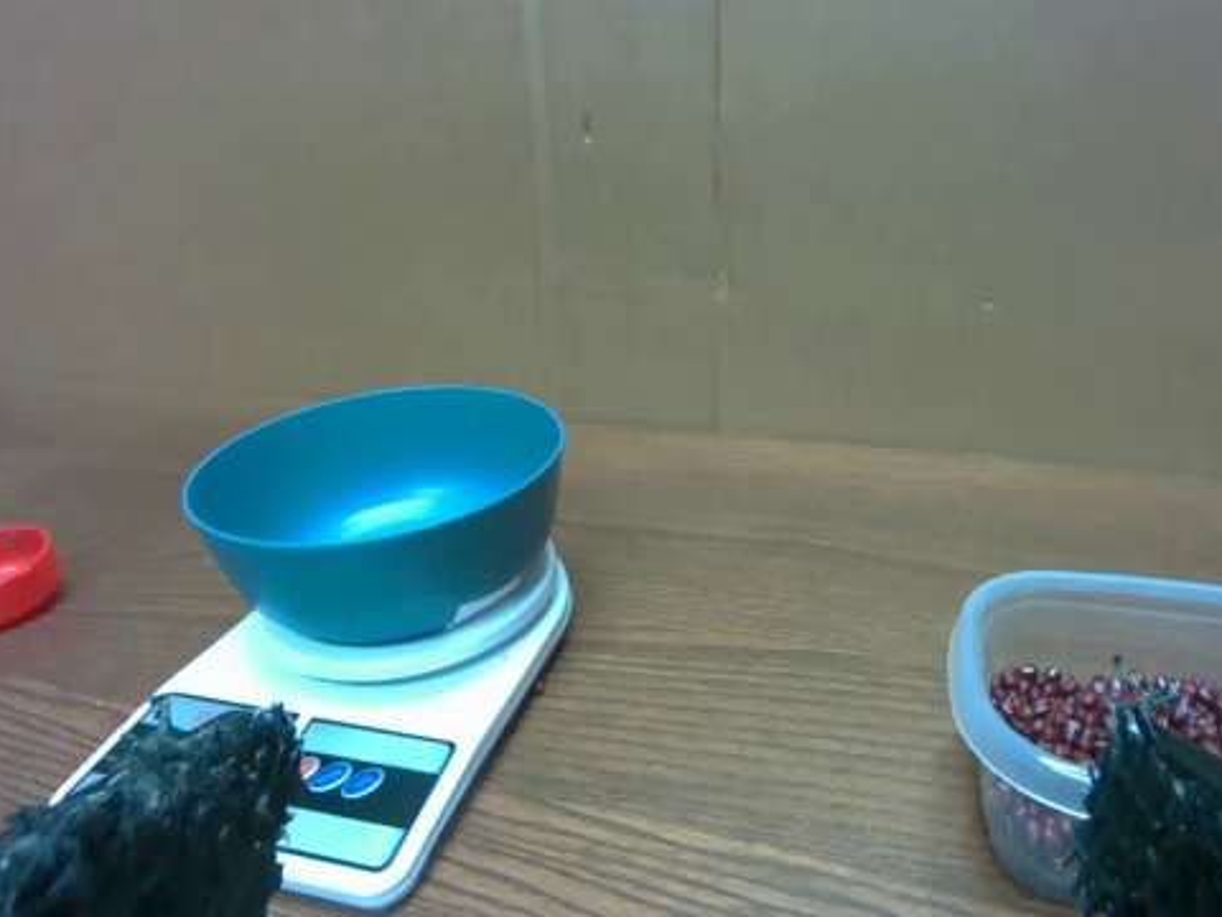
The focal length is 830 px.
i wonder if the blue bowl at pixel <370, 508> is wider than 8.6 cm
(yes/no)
Yes

